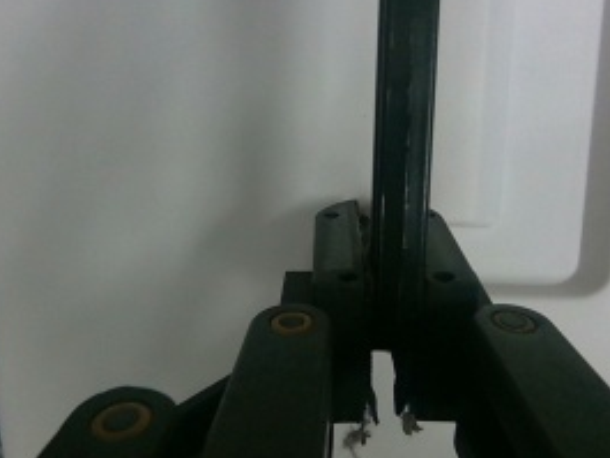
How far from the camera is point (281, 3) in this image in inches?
5.70

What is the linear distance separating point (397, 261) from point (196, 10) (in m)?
0.104

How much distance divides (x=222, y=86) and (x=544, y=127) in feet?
0.332

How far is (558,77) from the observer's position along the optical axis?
152mm

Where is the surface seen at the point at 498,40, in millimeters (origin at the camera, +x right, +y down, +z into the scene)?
(59, -57, 149)

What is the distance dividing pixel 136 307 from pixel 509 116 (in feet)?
0.442

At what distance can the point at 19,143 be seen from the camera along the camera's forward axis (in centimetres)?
15.3

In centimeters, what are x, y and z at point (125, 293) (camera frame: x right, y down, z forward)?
(-5.8, 2.1, 16.6)

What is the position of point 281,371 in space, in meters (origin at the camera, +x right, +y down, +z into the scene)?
(-0.003, 0.018, 0.064)

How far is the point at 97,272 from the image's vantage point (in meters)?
0.164

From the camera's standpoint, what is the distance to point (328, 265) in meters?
0.091

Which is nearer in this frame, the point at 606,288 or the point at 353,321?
the point at 353,321

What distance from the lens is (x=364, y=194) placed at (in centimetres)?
15.6

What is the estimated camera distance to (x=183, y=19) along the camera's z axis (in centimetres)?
14.5

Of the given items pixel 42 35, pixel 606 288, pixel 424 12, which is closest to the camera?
pixel 424 12

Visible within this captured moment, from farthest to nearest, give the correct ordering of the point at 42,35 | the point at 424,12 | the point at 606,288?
the point at 606,288, the point at 42,35, the point at 424,12

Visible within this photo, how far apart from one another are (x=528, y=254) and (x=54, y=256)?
15.5 cm

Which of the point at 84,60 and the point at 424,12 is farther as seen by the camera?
the point at 84,60

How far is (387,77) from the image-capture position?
0.075m

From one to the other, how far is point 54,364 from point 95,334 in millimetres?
18

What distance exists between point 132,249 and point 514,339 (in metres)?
0.126

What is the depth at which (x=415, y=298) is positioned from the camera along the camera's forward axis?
0.081m

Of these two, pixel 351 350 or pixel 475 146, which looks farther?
pixel 475 146
